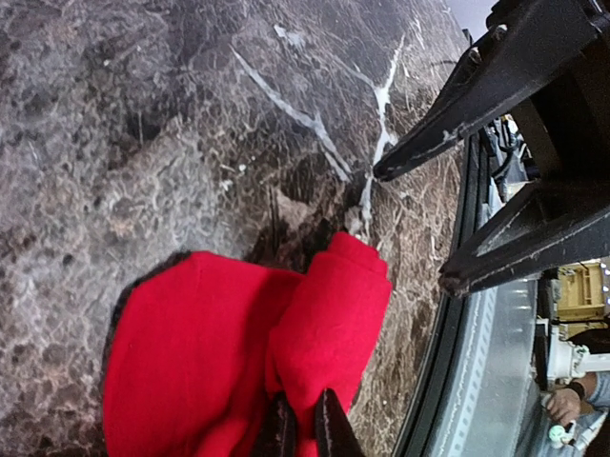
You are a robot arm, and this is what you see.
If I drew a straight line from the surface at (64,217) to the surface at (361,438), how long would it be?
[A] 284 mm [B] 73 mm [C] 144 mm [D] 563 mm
C
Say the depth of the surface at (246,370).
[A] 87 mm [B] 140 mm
A
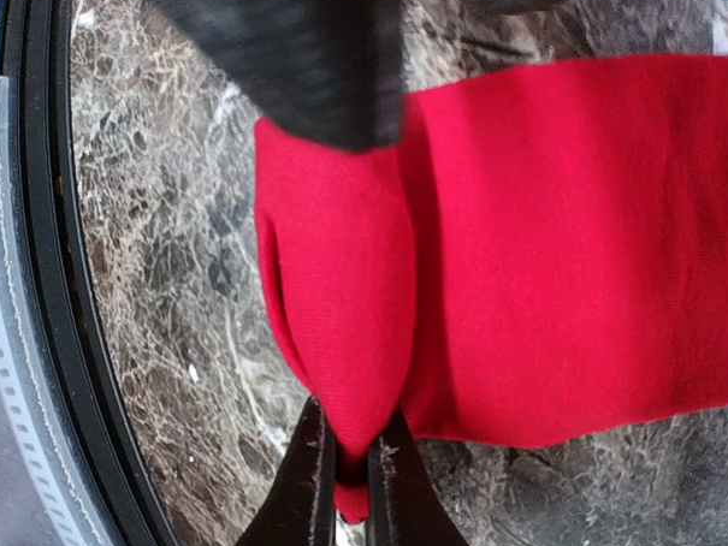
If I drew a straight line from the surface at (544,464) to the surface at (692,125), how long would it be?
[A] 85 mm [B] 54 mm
A
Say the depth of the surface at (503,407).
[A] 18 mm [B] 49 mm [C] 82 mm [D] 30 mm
C
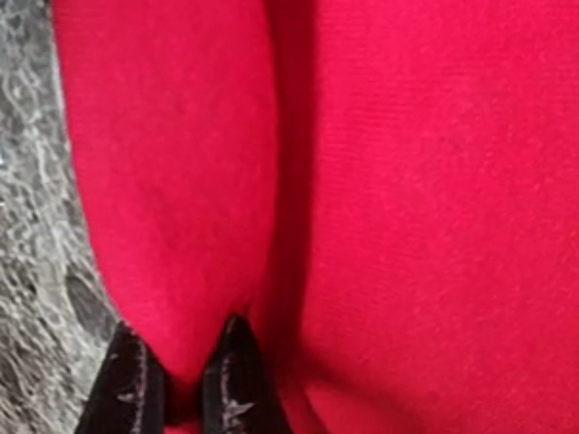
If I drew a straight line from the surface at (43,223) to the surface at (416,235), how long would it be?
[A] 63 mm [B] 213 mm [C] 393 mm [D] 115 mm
A
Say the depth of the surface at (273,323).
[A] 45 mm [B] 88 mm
B
